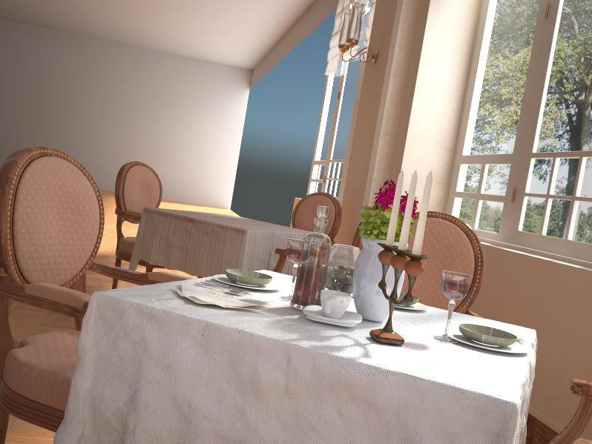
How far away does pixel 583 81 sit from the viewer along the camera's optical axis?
310cm

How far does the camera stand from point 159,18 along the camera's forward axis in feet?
46.0

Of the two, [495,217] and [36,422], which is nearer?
[36,422]

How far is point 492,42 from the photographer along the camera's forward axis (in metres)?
4.08

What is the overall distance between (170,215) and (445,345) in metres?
2.62

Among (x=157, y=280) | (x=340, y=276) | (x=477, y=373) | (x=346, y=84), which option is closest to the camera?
(x=477, y=373)

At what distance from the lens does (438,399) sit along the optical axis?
39.0 inches

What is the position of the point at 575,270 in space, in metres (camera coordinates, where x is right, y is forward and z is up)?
(1.15, 2.69, -0.20)

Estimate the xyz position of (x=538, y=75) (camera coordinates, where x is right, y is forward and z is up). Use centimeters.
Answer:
(129, 348, 78)

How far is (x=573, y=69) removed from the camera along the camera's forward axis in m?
3.19

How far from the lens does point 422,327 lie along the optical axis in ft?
4.68

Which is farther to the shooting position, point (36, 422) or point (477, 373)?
point (36, 422)

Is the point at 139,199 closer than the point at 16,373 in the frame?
No

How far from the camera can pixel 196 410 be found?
114 centimetres

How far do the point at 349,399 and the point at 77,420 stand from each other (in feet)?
1.76

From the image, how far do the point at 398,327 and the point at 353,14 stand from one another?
11.6ft

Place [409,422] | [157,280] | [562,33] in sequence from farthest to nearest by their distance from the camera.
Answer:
[562,33], [157,280], [409,422]

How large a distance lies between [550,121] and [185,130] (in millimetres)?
15733

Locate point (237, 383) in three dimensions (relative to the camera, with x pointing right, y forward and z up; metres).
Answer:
(-0.10, 1.12, -0.28)

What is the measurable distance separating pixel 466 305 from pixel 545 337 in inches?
32.3

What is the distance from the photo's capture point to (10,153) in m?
17.5

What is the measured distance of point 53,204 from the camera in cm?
177

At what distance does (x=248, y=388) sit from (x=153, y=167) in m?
17.6
